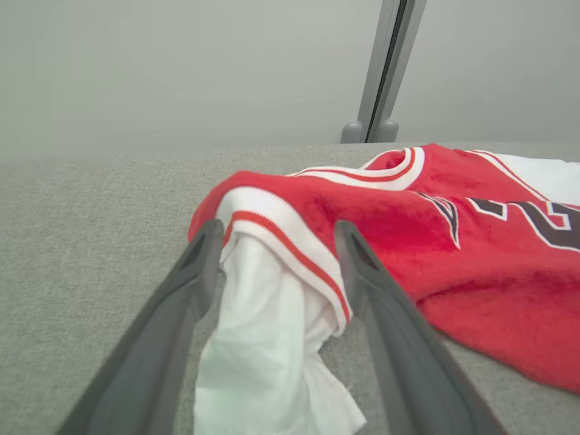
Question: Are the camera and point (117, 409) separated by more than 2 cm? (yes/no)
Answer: Yes

